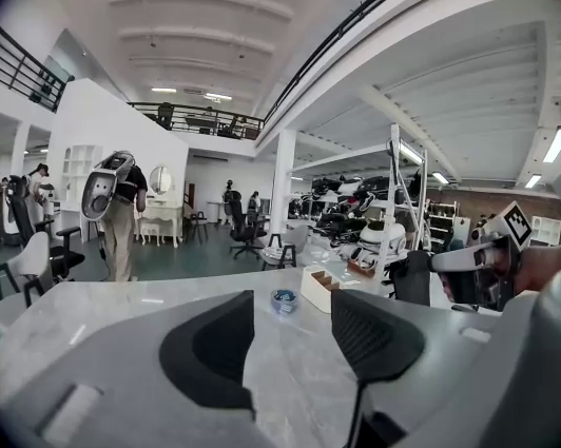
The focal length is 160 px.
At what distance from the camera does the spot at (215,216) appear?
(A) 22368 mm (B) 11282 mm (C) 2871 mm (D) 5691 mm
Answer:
D
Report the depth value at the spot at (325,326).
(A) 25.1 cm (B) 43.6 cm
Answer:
B
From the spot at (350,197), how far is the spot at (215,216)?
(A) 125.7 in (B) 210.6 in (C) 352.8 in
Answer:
B
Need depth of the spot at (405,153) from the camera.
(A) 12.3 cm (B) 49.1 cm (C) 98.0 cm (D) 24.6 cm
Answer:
C
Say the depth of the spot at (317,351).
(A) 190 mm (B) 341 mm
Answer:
B
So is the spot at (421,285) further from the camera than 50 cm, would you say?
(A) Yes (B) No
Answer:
A
